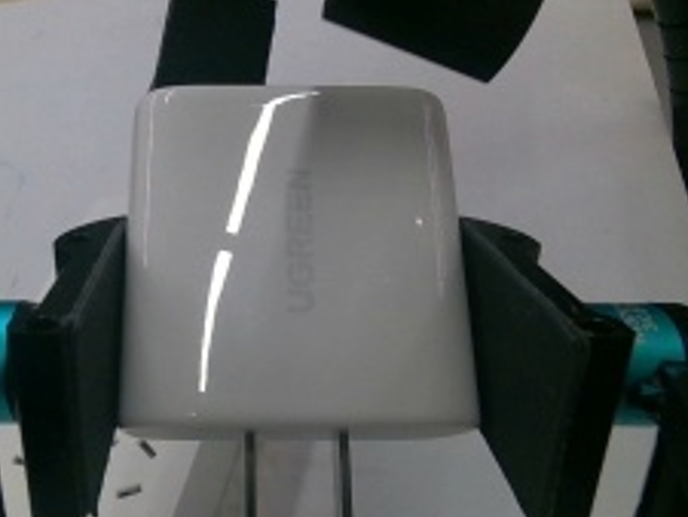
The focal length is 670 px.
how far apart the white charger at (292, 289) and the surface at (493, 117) 25.0cm
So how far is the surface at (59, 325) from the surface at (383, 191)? 4.4cm
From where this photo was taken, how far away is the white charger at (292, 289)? 8.0cm
